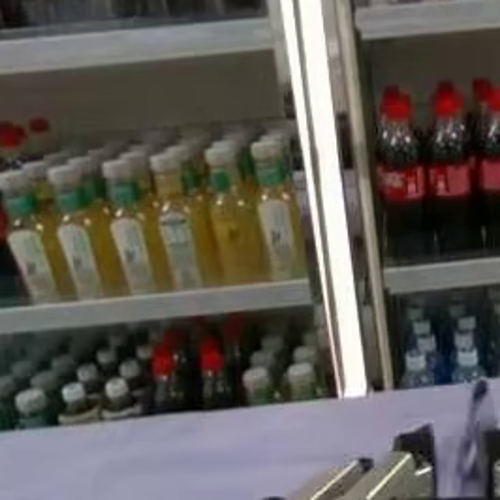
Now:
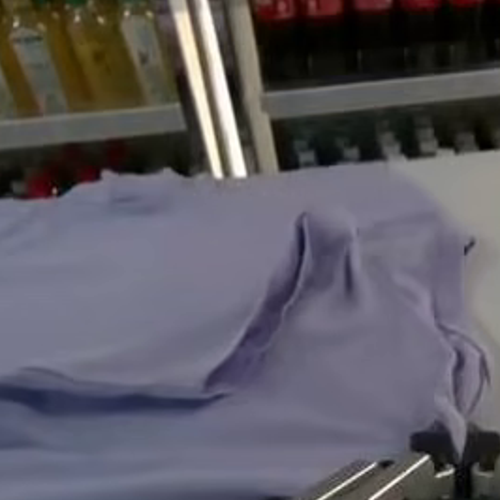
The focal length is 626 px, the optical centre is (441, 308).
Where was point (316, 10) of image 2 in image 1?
[444, 191]
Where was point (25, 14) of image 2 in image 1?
[175, 199]
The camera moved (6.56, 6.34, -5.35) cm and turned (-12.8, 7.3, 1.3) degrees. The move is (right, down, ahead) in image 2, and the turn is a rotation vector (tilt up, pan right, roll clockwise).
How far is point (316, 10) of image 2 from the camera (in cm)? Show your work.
Match in image 1: (444, 191)
Lens distortion: small
Without the rotation = (444, 191) rotated by (12.8, -7.3, -1.3) degrees = (356, 36)
Parallax in x = 356 − 316 = 40 px
Pixels from centre = 356 − 441 = -85 px
Depth = (focal length × move right − pixels from centre × move ahead) / parallax = (626 × 6.56 − (-85) × (-5.35)) / 40 = (4106.56 − 454.75) / 40 = 3651.81 / 40 = 91.3 cm
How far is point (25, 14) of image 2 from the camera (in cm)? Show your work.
Match in image 1: (175, 199)
Lens distortion: too large to triangulate
Depth by eye ≈ 83.9 cm
